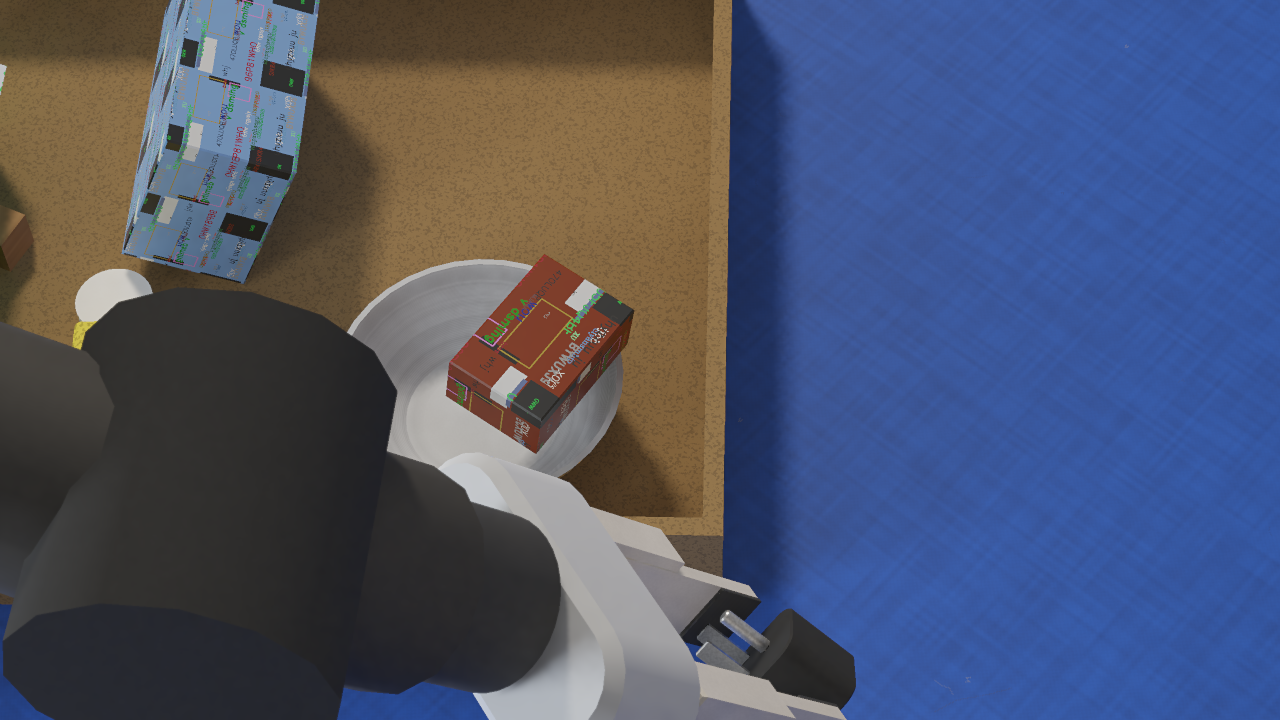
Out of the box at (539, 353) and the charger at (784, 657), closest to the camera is the charger.
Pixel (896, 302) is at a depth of 131 cm.
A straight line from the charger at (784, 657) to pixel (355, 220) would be 58 cm long.
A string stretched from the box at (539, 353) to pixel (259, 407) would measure 58 cm.
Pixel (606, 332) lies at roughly 122 cm from the camera.
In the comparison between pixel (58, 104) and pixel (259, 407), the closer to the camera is pixel (259, 407).
